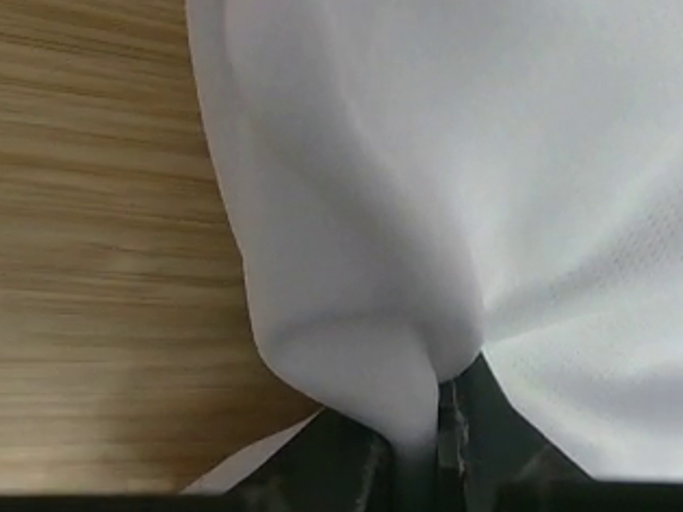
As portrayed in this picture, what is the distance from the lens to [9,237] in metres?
0.125

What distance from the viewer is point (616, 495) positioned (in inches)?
1.30

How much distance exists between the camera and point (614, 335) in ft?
0.508

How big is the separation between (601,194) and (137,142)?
0.072m

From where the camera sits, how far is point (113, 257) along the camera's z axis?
132mm

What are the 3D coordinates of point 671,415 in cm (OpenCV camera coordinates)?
(6.6, 3.2, 16.5)

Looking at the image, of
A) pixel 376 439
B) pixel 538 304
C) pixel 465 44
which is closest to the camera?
pixel 376 439

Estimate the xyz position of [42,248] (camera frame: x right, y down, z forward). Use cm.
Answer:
(-4.2, -0.1, 12.7)

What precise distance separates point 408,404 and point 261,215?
0.118ft

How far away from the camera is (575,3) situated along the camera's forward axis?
0.381 ft

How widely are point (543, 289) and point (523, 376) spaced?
2.1 cm

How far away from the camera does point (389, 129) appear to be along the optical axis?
0.119 meters

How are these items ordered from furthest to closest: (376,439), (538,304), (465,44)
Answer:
(538,304)
(465,44)
(376,439)

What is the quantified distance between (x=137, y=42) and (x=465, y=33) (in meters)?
0.044

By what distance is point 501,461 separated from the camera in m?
0.086

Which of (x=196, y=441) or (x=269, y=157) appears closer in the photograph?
(x=269, y=157)

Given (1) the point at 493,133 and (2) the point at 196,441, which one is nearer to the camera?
(1) the point at 493,133

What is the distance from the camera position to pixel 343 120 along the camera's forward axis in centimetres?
11.5

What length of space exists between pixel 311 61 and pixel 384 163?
0.017 meters

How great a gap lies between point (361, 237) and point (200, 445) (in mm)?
59

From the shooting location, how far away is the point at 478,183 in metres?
0.129

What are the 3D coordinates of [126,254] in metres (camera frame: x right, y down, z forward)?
(-0.032, 0.000, 0.132)

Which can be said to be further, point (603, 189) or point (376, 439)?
point (603, 189)
